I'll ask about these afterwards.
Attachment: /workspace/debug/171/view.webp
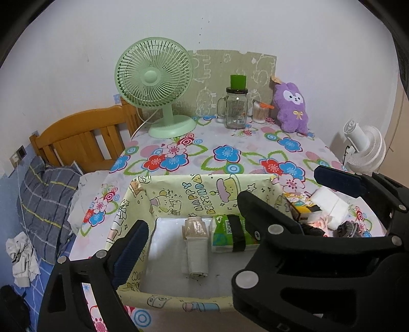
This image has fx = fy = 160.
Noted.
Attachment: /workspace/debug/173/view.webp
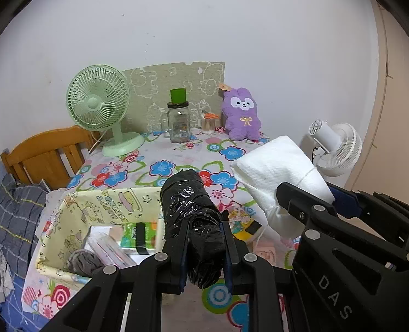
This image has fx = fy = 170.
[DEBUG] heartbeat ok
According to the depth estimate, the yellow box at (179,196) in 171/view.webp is 22 cm from the camera.
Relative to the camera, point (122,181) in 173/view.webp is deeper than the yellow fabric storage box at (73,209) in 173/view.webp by 19 cm.
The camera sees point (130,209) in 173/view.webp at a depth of 25 cm.
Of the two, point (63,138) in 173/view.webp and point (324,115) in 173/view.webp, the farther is point (324,115) in 173/view.webp.
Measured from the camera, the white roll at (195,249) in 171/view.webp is 20 cm away.
